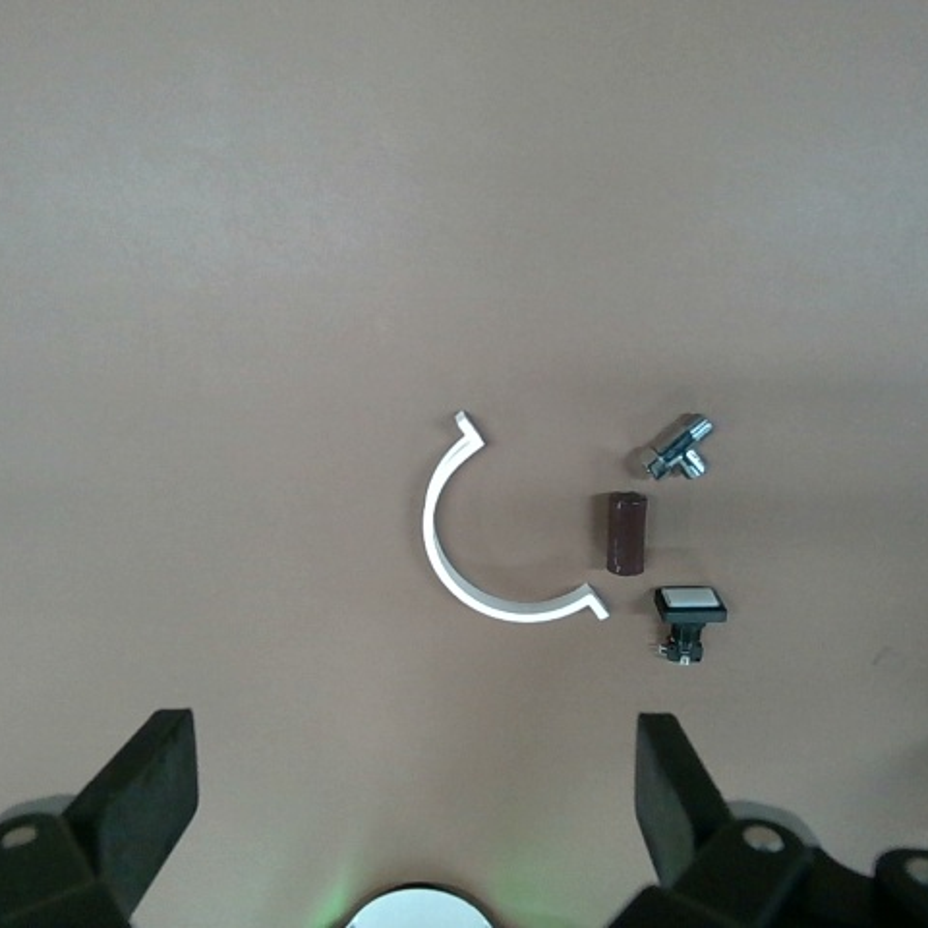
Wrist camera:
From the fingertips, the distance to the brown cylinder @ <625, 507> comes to 0.433 metres.
